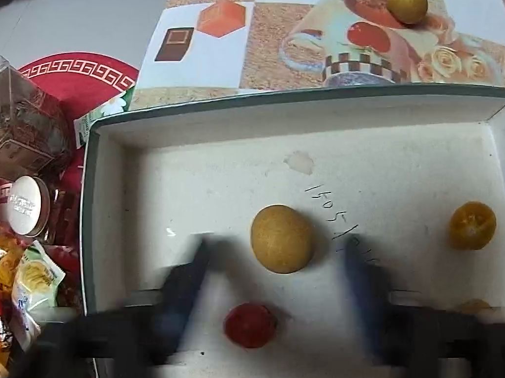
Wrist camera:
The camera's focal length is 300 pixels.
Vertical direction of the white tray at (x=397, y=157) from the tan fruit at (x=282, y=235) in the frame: up
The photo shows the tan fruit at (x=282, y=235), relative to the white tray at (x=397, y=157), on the left.
